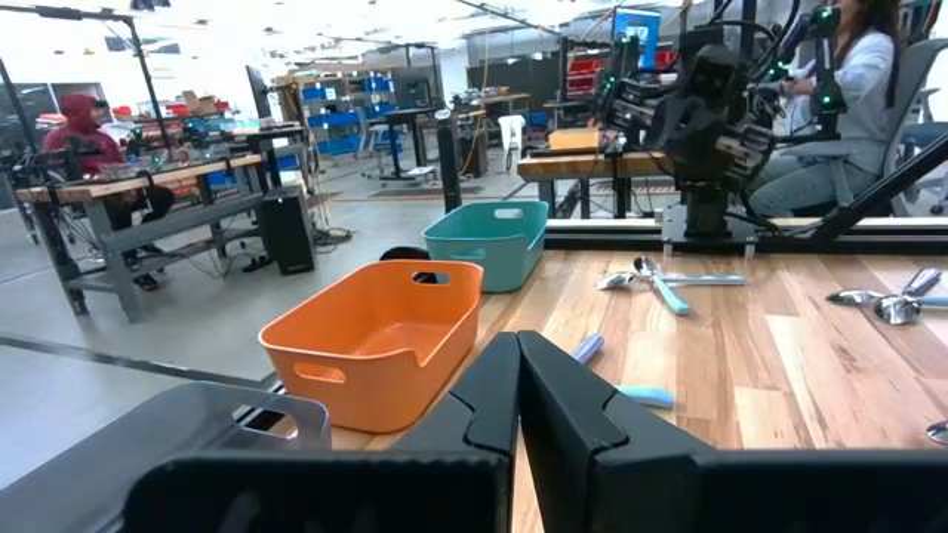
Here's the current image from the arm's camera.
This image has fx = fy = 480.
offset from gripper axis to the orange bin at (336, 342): Left by 15.1cm, down by 17.5cm
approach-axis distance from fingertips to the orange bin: 32.8cm
